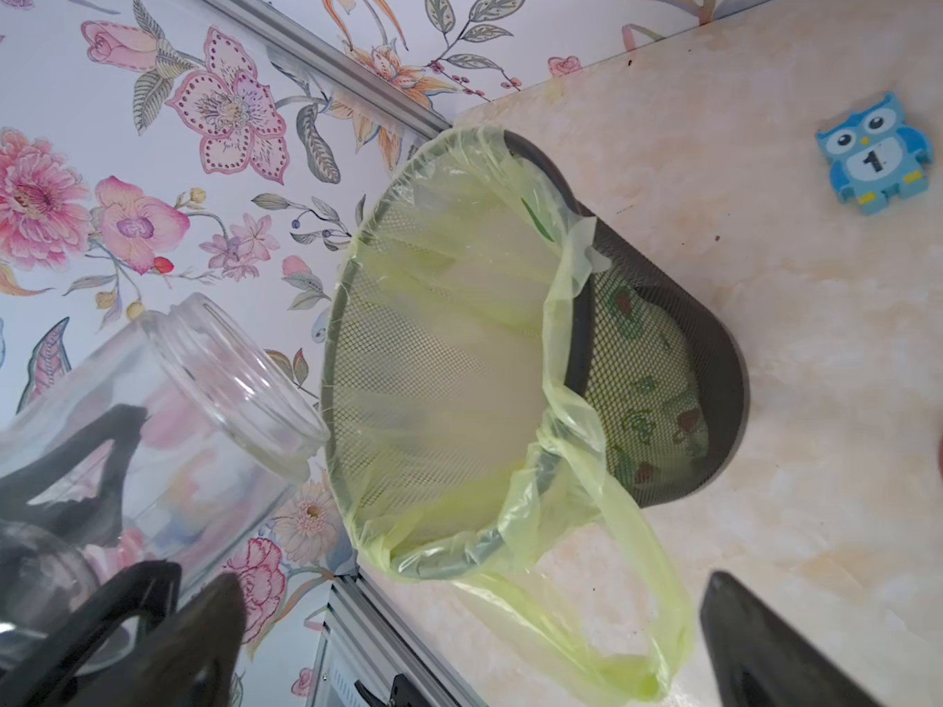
**Question:** depth from camera for the blue owl toy located at column 872, row 154
Use m.
**Answer:** Around 0.326 metres.

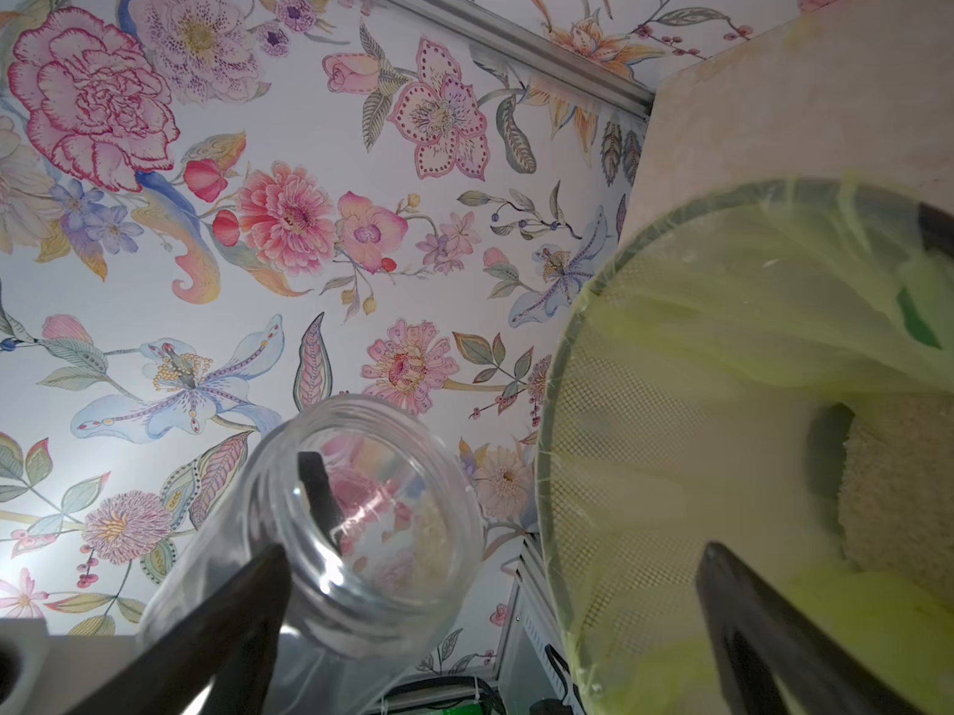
**Question:** depth from camera for the yellow-green bag located at column 714, row 291
Use m.
**Answer:** Around 0.218 metres.

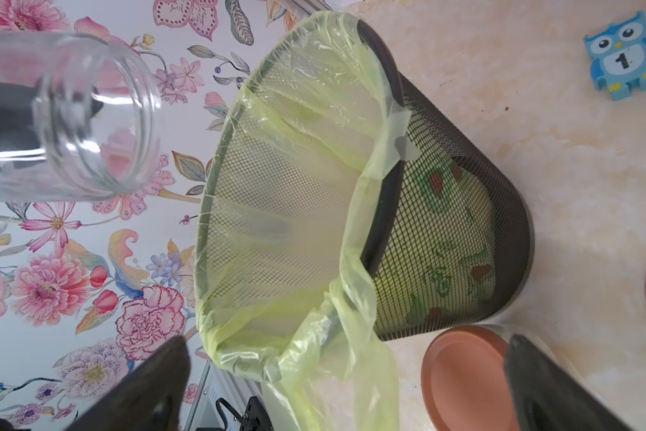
**Question:** depth from camera for the blue owl tile located at column 625, row 56
Use m.
**Answer:** Around 0.301 metres.

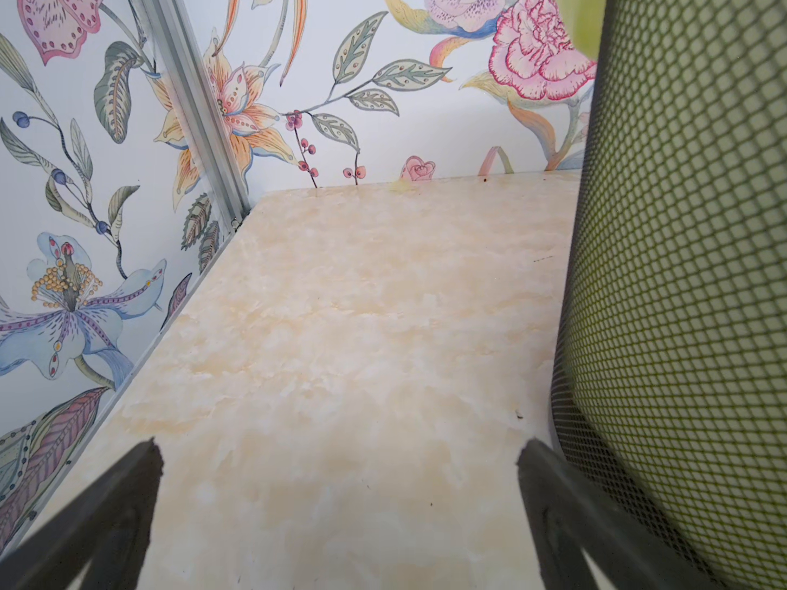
**Question:** depth from camera for the bin located at column 726, row 277
Use m.
**Answer:** Around 0.103 metres.

